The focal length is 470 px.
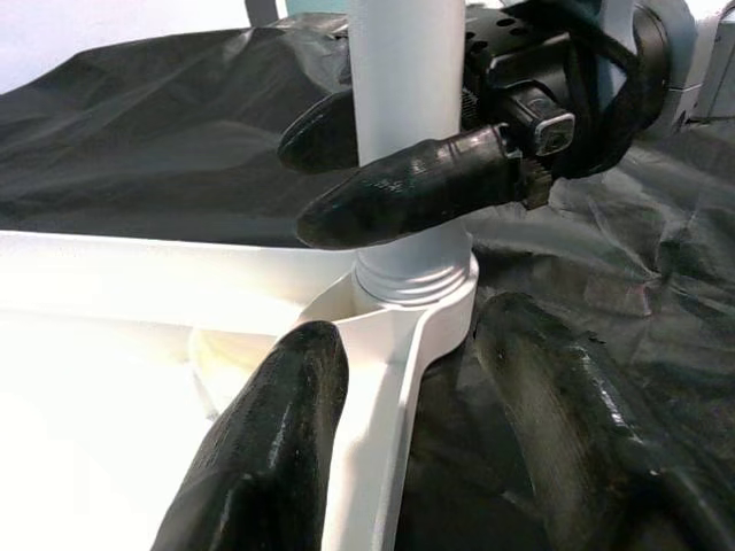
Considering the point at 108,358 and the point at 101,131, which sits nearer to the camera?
the point at 108,358

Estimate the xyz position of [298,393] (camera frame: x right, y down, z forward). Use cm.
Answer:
(-1.2, 1.8, 7.0)

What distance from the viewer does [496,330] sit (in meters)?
0.096

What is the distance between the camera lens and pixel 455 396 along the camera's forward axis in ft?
0.631

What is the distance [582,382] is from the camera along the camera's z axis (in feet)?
0.217

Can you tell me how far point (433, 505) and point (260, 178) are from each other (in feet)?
0.799

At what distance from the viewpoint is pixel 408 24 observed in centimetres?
13.3

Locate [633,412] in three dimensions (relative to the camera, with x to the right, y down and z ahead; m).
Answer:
(0.033, 0.018, 0.060)

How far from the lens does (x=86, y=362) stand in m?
0.208

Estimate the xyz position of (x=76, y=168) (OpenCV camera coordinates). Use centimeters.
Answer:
(-23.9, -8.6, 36.6)

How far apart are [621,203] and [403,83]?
0.193 meters

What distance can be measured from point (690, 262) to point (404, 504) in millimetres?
189

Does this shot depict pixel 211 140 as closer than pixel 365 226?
No

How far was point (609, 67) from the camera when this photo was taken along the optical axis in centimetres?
14.2

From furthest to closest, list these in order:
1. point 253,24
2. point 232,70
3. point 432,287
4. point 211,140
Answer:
point 253,24 > point 232,70 > point 211,140 > point 432,287

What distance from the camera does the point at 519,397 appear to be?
0.277ft

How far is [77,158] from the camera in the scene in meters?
0.377

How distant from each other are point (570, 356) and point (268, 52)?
535 mm

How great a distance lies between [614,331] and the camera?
0.208 m

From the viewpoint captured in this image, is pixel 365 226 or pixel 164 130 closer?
pixel 365 226

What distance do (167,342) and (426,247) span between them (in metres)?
0.122

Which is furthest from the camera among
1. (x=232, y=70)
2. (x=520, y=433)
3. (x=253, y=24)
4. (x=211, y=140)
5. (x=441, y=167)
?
(x=253, y=24)
